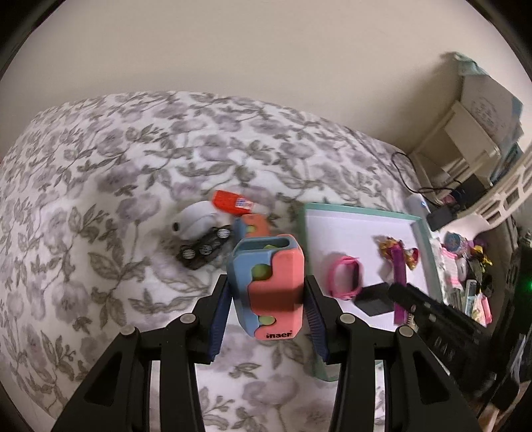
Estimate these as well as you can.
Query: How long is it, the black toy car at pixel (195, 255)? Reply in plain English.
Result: 0.066 metres, roughly.
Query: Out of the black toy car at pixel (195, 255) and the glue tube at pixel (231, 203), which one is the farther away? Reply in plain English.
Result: My answer is the glue tube.
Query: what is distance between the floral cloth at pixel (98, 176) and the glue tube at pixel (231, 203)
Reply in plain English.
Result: The distance is about 0.228 metres.
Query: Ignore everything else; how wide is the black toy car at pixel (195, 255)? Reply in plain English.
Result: My estimate is 0.027 metres.
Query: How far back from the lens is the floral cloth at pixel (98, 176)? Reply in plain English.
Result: Somewhere near 0.236 metres.
